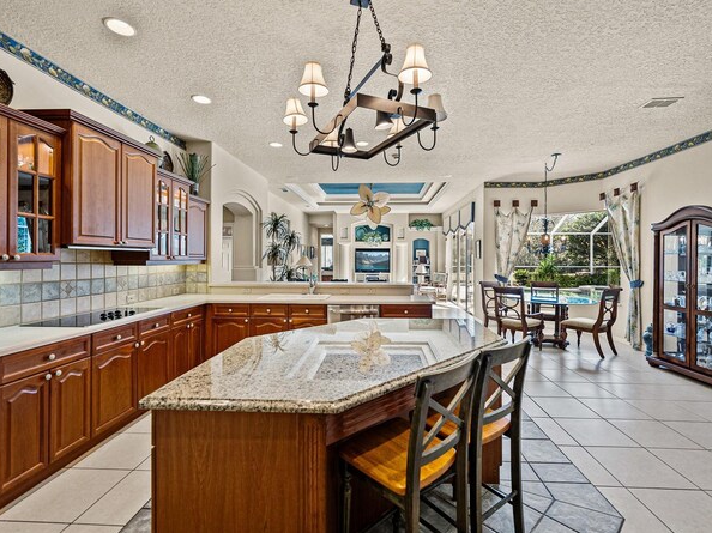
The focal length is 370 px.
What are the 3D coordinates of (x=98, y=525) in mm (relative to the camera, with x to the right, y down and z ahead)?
(-1337, 1345, 1940)

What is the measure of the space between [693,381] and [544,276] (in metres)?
2.79

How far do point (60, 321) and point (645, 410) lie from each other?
4.93m

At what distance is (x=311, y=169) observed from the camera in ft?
19.5

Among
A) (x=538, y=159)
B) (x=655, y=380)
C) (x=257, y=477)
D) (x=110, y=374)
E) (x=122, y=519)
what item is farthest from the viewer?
(x=538, y=159)

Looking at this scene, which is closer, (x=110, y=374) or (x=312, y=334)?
(x=312, y=334)

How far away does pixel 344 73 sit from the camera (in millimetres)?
2884

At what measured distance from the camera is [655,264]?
457cm

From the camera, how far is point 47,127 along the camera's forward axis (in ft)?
7.90

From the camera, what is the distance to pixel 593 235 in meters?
6.57

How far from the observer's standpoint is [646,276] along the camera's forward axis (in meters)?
5.27

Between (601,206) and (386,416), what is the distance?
21.3 ft

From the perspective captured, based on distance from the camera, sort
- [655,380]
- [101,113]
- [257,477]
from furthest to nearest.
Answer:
[655,380] → [101,113] → [257,477]

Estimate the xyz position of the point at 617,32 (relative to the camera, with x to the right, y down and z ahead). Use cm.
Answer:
(170, -151, 233)

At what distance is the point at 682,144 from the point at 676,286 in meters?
1.81

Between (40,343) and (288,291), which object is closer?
(40,343)

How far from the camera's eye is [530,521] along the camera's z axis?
1937 mm

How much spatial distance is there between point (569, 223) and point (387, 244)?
5.66 m

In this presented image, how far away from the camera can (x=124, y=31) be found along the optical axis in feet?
7.77

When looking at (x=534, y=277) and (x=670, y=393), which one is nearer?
(x=670, y=393)

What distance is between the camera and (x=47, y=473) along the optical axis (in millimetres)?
2290

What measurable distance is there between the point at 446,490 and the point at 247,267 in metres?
4.85

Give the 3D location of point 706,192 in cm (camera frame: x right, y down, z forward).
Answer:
(406, -86, 420)
